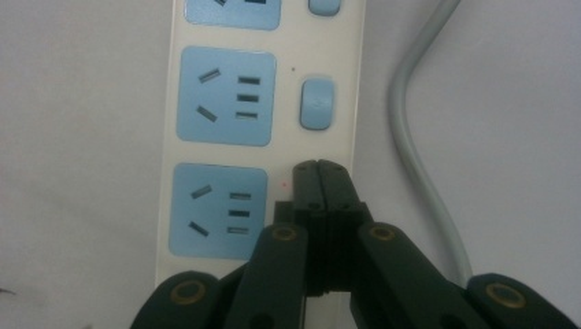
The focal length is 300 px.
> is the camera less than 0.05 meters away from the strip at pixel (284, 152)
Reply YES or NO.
NO.
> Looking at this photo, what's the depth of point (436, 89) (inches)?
5.6 inches.
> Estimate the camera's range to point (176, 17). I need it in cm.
10.7 centimeters.
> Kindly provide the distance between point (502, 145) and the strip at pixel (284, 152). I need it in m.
0.113 meters.
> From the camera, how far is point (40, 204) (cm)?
13.5 centimeters.
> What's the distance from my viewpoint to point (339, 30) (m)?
0.109 meters.
